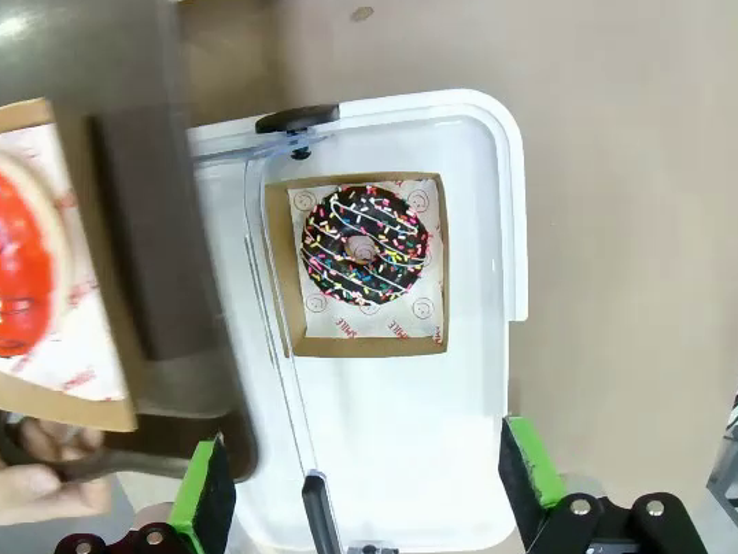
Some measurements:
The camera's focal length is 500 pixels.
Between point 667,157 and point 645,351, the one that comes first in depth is point 667,157.
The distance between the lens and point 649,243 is 0.373 meters.
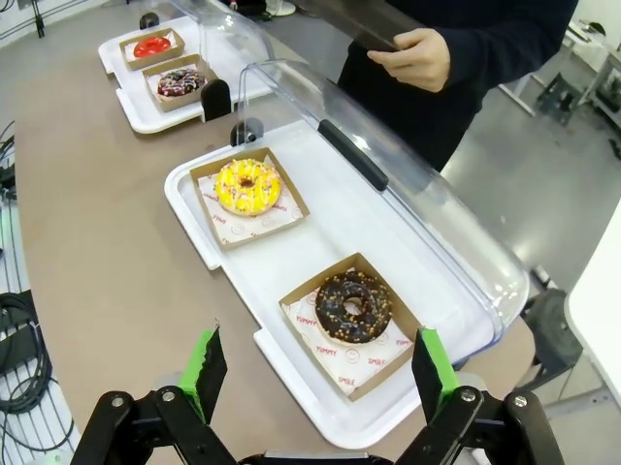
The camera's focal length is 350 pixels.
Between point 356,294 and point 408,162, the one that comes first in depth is point 408,162.
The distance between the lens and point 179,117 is 0.560 meters.
